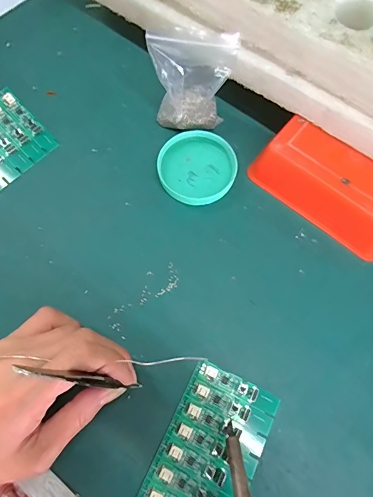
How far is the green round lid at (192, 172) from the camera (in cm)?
31.3
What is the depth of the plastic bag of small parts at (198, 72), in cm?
29.8
